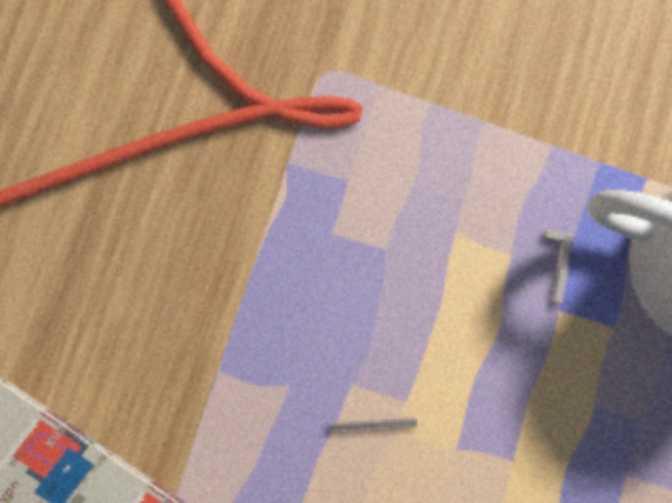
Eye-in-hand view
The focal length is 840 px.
depth to the spot at pixel 258,363 - 15 in.
the hex key at 563,262 camera depth - 15 in.
the spot at pixel 287,238 depth estimate - 15 in.
